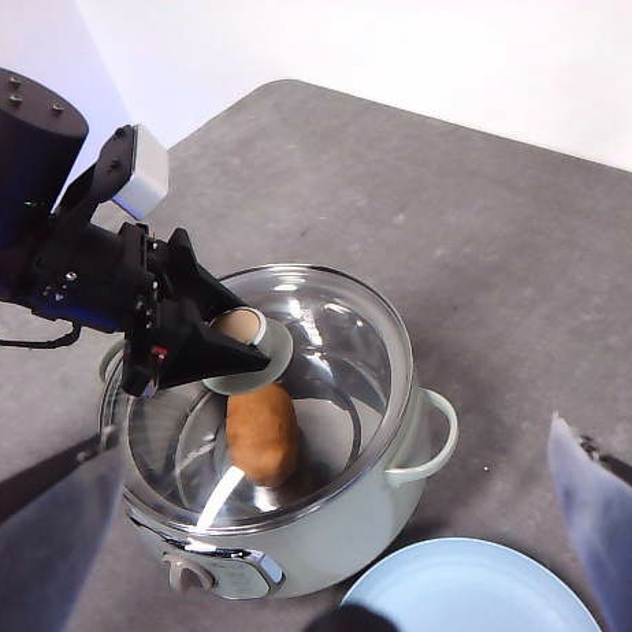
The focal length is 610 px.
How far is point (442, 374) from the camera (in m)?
0.596
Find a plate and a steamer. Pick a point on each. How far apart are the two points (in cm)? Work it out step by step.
Plate: pixel (475, 602), depth ~ 45.5 cm
Steamer: pixel (345, 525), depth ~ 41.9 cm
Difference across the image ~ 11.7 cm
Depth difference = 45.5 - 41.9 = 3.6 cm
Straight-line distance = sqrt(difference across the image**2 + depth difference**2) = sqrt(11.7**2 + 3.6**2) = 12.2 cm
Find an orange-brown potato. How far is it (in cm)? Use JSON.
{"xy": [264, 431], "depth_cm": 46.5}
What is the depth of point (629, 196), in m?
0.708
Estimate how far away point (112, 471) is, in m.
0.116
